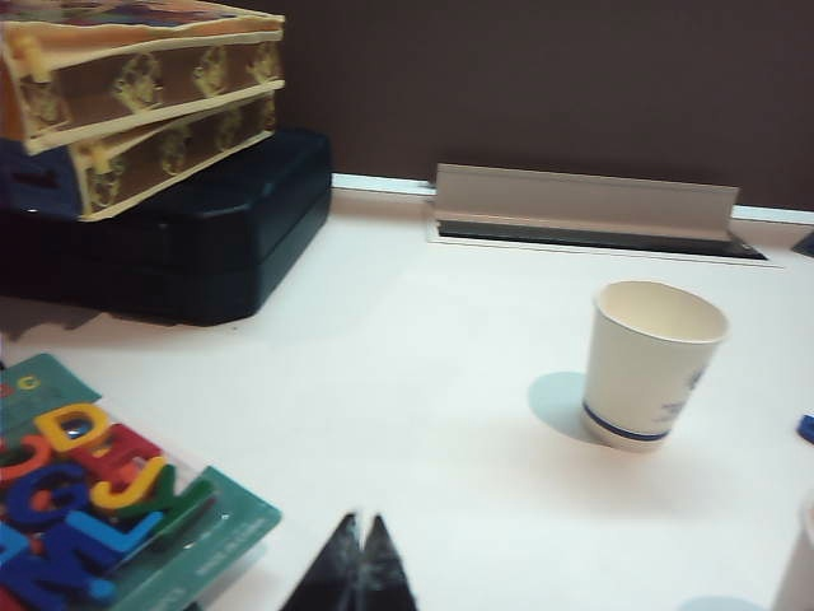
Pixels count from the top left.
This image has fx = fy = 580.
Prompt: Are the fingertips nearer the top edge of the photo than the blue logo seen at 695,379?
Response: no

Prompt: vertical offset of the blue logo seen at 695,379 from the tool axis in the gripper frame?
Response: down 11.1 centimeters

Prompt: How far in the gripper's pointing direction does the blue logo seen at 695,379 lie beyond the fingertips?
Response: about 19.7 centimeters

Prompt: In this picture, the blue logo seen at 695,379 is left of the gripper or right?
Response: right

